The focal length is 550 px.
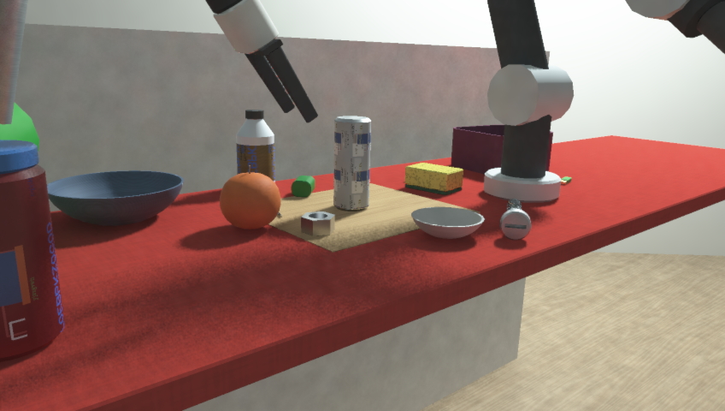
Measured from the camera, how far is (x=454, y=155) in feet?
3.813

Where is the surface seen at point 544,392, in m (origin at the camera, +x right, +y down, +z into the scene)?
(0.658, 0.677, 1.979)

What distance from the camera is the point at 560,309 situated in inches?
104.50

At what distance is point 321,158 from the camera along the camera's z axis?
1.373 meters

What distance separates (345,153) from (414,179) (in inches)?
8.21

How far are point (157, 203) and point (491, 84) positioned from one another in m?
0.543

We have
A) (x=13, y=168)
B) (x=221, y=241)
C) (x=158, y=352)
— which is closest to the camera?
(x=13, y=168)

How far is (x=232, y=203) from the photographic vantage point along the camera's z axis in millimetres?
670

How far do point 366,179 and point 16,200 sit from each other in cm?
48.7

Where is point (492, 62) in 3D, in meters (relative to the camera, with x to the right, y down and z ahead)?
(0.406, -0.449, 1.714)

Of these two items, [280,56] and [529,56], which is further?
[529,56]

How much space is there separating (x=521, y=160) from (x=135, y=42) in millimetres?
743

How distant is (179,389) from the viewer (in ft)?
1.255

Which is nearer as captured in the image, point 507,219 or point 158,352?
point 158,352

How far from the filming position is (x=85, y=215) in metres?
0.671

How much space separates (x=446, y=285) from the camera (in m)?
0.551

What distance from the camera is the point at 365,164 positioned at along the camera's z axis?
30.99 inches
